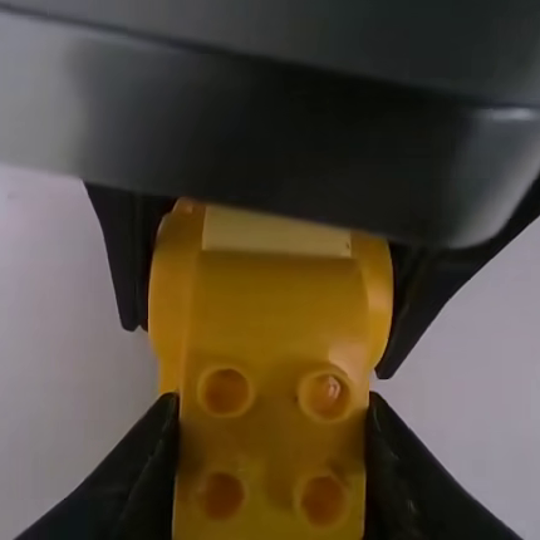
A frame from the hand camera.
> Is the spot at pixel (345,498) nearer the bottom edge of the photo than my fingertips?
Yes.
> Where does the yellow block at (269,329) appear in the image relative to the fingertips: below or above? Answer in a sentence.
In the image, the yellow block at (269,329) is above the fingertips.
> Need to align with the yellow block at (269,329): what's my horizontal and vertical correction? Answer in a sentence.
That's 0.001 m to the right and 0.022 m up.
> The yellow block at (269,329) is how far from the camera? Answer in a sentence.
I'd estimate 0.085 m.
